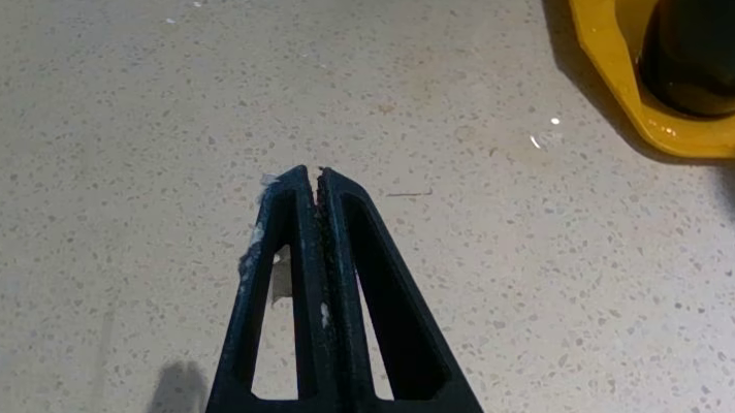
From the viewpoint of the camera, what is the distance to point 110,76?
390mm

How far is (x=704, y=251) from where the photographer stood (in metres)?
0.39

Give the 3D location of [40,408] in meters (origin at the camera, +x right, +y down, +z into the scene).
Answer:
(-0.152, 0.094, 0.291)

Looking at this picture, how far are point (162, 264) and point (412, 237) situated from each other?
0.433 feet

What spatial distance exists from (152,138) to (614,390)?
27.2 centimetres

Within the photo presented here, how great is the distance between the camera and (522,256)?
36.9 cm

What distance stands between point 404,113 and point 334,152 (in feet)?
0.17

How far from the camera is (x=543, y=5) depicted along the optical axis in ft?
1.53

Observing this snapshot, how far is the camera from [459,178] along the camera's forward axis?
0.39 meters

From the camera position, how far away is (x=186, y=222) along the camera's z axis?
0.35 m

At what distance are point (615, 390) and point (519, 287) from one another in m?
0.06

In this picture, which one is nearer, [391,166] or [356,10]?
[391,166]

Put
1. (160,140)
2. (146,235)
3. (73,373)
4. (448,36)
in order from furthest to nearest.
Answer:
(448,36), (160,140), (146,235), (73,373)

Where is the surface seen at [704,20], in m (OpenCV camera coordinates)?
(0.165, -0.093, 0.370)

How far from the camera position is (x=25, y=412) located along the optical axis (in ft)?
0.95

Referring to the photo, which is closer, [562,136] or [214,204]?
[214,204]

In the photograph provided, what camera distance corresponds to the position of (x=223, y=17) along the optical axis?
42.6 centimetres

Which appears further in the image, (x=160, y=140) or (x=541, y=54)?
(x=541, y=54)

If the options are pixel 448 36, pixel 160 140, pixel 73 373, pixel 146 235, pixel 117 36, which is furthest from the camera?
pixel 448 36

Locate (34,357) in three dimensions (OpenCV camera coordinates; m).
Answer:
(-0.160, 0.073, 0.302)

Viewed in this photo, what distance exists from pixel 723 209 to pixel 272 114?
253mm

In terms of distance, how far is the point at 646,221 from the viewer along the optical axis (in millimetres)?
391

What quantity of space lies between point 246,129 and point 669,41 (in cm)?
23.5
